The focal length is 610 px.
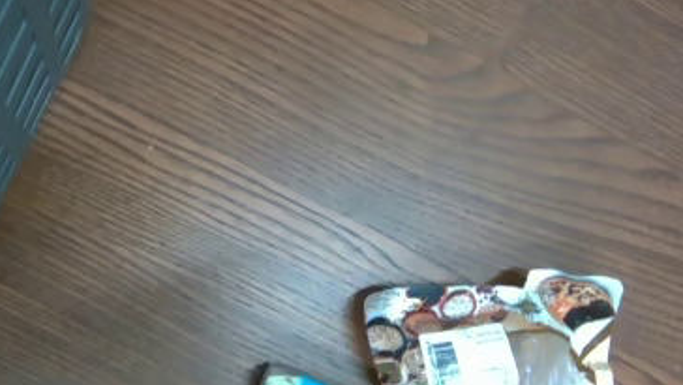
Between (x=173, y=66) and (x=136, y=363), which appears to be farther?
(x=173, y=66)

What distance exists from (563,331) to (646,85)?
0.175 m

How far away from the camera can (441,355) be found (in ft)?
1.052

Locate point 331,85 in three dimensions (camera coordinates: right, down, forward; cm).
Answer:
(-0.7, -6.2, 36.0)

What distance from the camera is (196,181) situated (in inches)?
13.10

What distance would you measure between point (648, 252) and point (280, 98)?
0.252 m

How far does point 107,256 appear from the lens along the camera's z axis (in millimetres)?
315

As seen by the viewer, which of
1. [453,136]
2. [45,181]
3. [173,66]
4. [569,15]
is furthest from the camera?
[569,15]

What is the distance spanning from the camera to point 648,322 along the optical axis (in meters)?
0.397

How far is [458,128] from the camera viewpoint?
379 mm

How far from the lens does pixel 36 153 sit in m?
0.312

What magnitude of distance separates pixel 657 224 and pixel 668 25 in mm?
132

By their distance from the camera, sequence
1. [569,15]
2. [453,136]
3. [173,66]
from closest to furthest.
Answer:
[173,66] → [453,136] → [569,15]

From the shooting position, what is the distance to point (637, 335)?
394 mm

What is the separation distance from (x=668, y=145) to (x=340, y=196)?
8.79 inches

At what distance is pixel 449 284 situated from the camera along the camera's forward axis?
0.365m

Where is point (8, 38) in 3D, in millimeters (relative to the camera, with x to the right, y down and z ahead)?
(-113, -53, 199)

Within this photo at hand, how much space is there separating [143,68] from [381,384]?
0.222 meters

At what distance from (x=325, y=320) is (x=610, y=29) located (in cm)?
26.4

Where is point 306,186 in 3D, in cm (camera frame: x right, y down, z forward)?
(-2.1, -0.3, 34.9)

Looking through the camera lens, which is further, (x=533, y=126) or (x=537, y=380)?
(x=533, y=126)

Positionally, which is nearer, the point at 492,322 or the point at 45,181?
the point at 45,181

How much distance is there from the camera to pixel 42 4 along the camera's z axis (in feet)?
0.717
